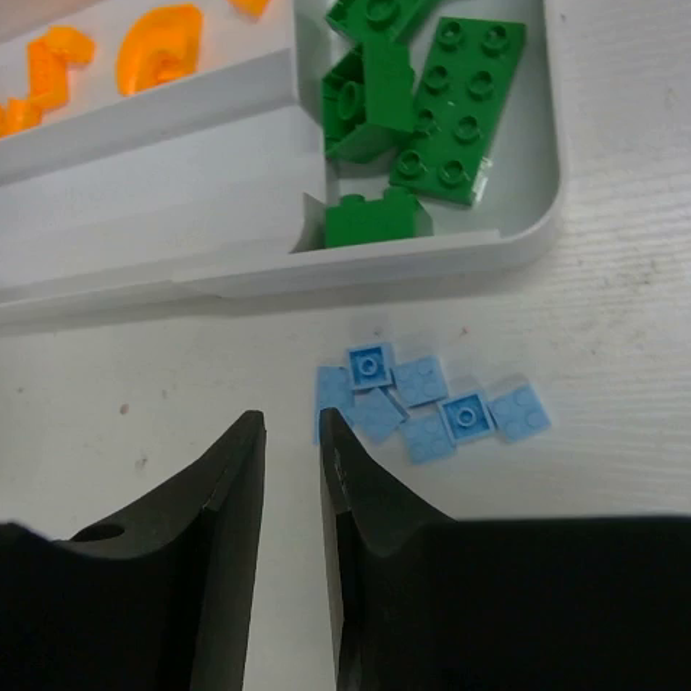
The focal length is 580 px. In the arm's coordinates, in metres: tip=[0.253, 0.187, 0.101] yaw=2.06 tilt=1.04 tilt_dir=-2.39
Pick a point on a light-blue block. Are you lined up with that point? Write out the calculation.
Light-blue block: pixel (519, 412)
Going straight down, the gripper lands at: (375, 417)
Error right in the picture ≈ 0.051 m
Error up in the picture ≈ 0.001 m
Picture right, in the arm's axes = (cos(yaw), sin(yaw)) = (cos(2.06), sin(2.06)) = (-0.470, 0.883)
Picture up, in the arm's axes = (-sin(yaw), cos(yaw)) = (-0.883, -0.470)
Move = error right * picture right + error up * picture up = 0.051 * (-0.470, 0.883) + 0.001 * (-0.883, -0.470) = (-0.025, 0.045) m
Goal = tip + move = (0.253, 0.187) + (-0.025, 0.045) = (0.228, 0.232) m
Length of the move = sqrt((-0.025)^2 + 0.045^2) = 0.051 m
Lined up (within 0.02 m)? 0.051 >= 0.02, so no
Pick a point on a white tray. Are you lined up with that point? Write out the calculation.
White tray: pixel (187, 187)
Going straight down, the gripper lands at: (375, 417)
Error right in the picture ≈ -0.085 m
Error up in the picture ≈ 0.103 m
Picture right, in the arm's axes = (cos(yaw), sin(yaw)) = (cos(2.06), sin(2.06)) = (-0.470, 0.883)
Picture up, in the arm's axes = (-sin(yaw), cos(yaw)) = (-0.883, -0.470)
Move = error right * picture right + error up * picture up = -0.085 * (-0.470, 0.883) + 0.103 * (-0.883, -0.470) = (-0.051, -0.123) m
Goal = tip + move = (0.253, 0.187) + (-0.051, -0.123) = (0.202, 0.064) m
Length of the move = sqrt((-0.051)^2 + (-0.123)^2) = 0.133 m
Lined up (within 0.02 m)? 0.133 >= 0.02, so no
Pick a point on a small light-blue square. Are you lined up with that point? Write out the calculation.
Small light-blue square: pixel (468, 419)
Going straight down, the gripper lands at: (375, 417)
Error right in the picture ≈ 0.034 m
Error up in the picture ≈ -0.001 m
Picture right, in the arm's axes = (cos(yaw), sin(yaw)) = (cos(2.06), sin(2.06)) = (-0.470, 0.883)
Picture up, in the arm's axes = (-sin(yaw), cos(yaw)) = (-0.883, -0.470)
Move = error right * picture right + error up * picture up = 0.034 * (-0.470, 0.883) + (-0.001) * (-0.883, -0.470) = (-0.015, 0.030) m
Goal = tip + move = (0.253, 0.187) + (-0.015, 0.030) = (0.238, 0.217) m
Length of the move = sqrt((-0.015)^2 + 0.030^2) = 0.034 m
Lined up (within 0.02 m)? 0.034 >= 0.02, so no
